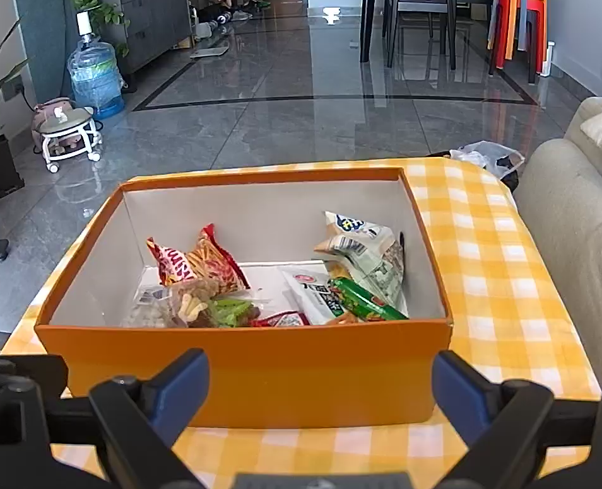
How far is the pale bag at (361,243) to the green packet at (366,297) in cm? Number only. 4.9
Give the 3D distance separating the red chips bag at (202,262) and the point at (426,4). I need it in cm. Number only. 259.4
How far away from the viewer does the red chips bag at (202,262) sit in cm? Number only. 43.4
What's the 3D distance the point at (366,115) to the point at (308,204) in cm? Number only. 160.4
